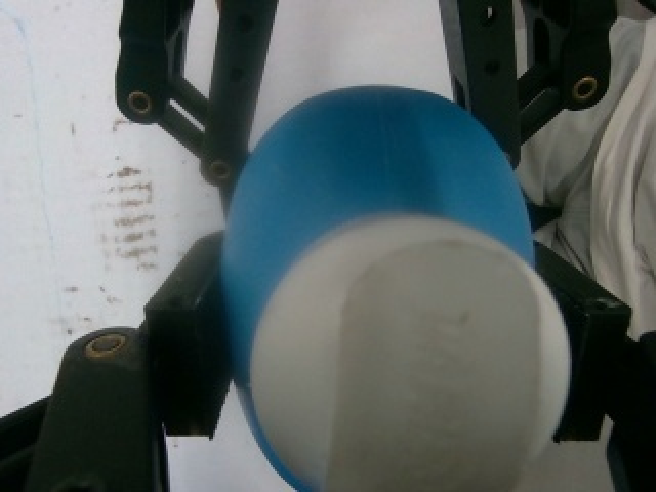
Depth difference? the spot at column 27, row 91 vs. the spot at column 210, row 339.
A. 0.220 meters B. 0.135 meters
A

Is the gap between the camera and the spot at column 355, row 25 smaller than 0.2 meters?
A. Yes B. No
B

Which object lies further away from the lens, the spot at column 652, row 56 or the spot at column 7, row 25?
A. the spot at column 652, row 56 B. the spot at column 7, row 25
A

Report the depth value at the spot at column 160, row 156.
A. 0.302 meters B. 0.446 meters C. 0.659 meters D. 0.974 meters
A

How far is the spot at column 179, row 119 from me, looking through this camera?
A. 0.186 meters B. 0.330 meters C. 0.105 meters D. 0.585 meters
C

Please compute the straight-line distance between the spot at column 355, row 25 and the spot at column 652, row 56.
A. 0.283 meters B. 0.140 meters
A

